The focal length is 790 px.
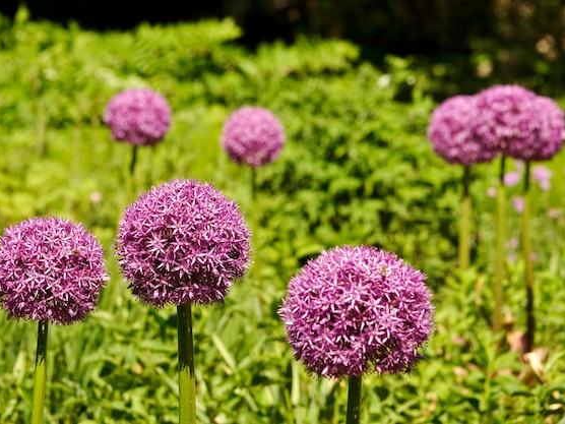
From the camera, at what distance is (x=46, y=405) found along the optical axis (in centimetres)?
326

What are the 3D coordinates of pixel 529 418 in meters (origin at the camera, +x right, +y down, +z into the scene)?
(0.92, 0.77, 2.94)

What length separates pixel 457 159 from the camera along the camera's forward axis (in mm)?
4336

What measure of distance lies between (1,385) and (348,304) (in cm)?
194

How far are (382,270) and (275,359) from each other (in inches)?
50.6

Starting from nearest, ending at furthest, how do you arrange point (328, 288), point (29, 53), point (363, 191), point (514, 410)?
point (328, 288) → point (514, 410) → point (363, 191) → point (29, 53)

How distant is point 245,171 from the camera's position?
277 inches

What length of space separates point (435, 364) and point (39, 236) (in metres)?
1.89

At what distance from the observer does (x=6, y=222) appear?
227 inches

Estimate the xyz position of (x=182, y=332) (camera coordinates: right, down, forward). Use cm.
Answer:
(-27, 33, 215)

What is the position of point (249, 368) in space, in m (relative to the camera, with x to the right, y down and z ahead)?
(-0.14, 0.65, 3.30)

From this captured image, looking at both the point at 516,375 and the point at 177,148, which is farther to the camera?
the point at 177,148

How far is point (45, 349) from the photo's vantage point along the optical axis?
2207 millimetres

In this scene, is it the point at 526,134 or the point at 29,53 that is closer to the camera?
the point at 526,134

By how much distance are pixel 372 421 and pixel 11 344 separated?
66.0 inches

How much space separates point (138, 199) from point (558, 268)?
339cm

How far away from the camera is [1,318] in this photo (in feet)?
12.8

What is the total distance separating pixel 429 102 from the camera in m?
5.89

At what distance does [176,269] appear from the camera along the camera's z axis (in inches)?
80.0

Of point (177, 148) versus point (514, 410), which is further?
point (177, 148)

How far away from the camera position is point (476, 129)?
4047mm

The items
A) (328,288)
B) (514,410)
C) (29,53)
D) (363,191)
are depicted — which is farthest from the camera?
(29,53)

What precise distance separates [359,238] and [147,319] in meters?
1.92
